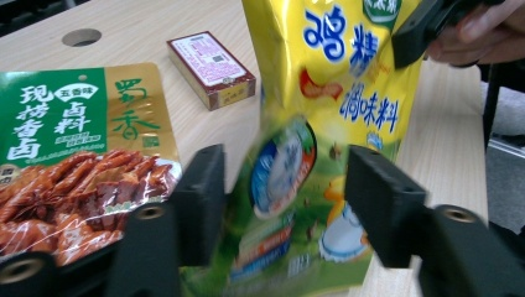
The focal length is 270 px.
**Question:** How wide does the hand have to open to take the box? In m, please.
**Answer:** Roughly 0.062 m

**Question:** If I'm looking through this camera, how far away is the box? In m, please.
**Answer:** Roughly 0.294 m

